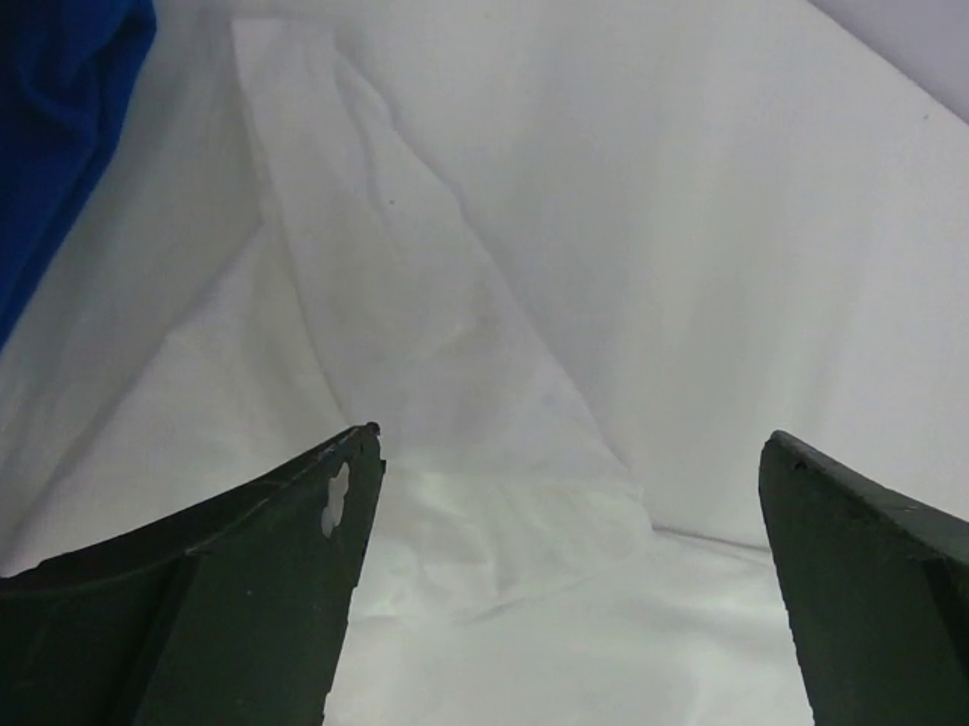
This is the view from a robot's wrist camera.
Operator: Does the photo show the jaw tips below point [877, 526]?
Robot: no
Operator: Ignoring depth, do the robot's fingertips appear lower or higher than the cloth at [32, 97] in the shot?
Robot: lower
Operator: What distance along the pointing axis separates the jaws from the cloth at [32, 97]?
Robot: 1.5 inches
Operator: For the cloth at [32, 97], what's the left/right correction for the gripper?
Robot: 4.0 inches left
